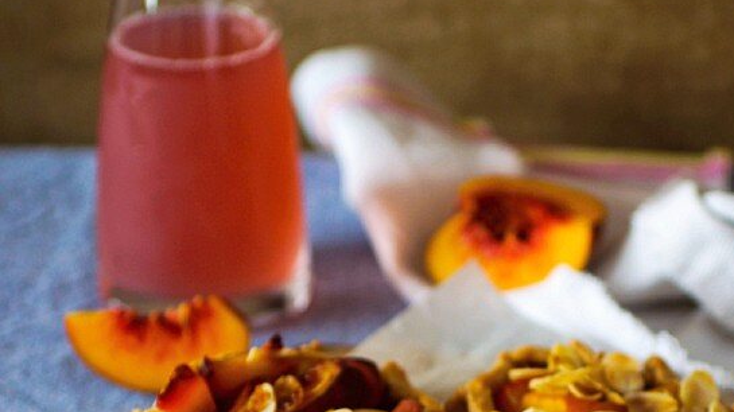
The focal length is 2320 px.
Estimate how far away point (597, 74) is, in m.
1.373
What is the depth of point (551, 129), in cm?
139.7
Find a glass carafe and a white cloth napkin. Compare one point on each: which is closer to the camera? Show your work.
Glass carafe: at (194, 66), depth ≈ 96.1 cm
White cloth napkin: at (393, 152), depth ≈ 109.7 cm
Comparison: 96.1 < 109.7
Closer: glass carafe
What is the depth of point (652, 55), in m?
1.362
